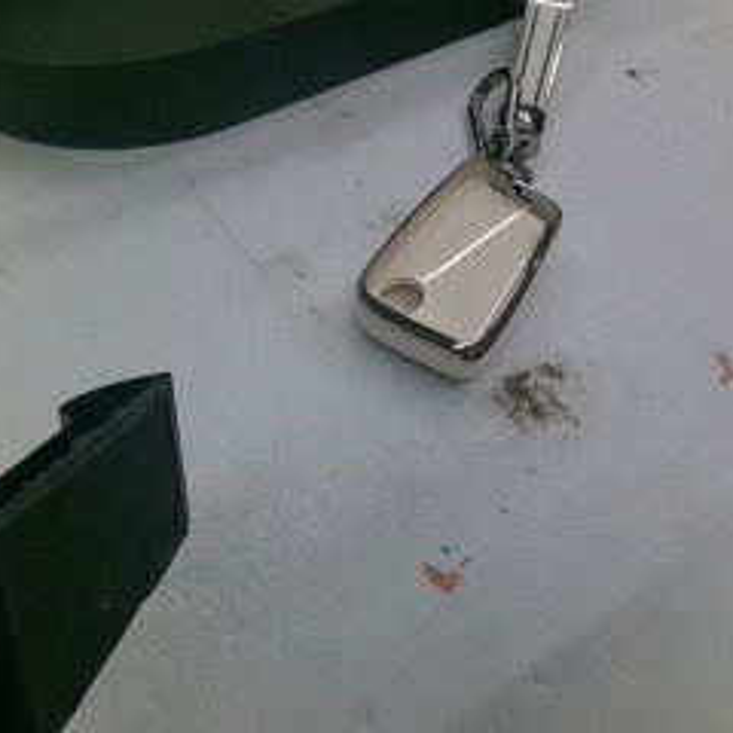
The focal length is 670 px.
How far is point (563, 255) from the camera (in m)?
0.206
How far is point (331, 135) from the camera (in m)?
0.231
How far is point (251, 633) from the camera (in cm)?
14.1
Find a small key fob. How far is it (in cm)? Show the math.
Location: (453, 270)
Endpoints: (398, 231), (519, 301)
Span in pixels = √((519 - 398)² + (301 - 231)²) = 140 px
True span ≈ 3.9 cm
Distance from the camera = focal length · true span / span in pixels = 670 · 3.9 / 140 = 18.7 cm
